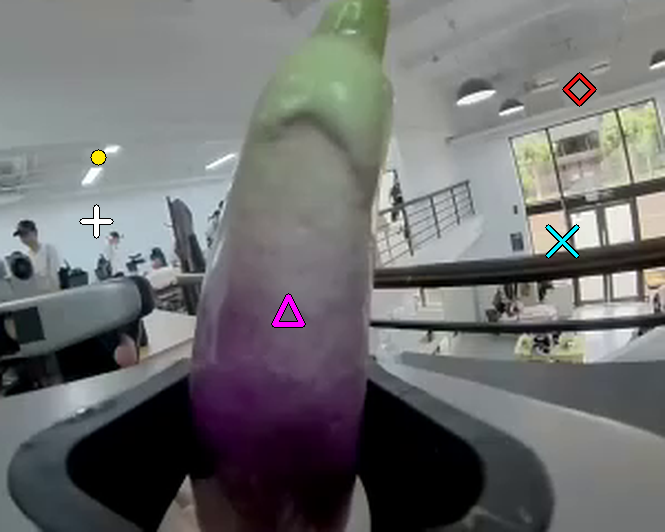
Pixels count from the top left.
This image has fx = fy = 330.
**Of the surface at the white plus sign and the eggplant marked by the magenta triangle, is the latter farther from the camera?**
No

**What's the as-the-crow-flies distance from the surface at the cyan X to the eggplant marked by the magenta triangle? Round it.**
~25 feet

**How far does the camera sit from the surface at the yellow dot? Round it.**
~15 feet

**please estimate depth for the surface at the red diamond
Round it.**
~16 feet

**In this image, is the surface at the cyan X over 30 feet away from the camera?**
No

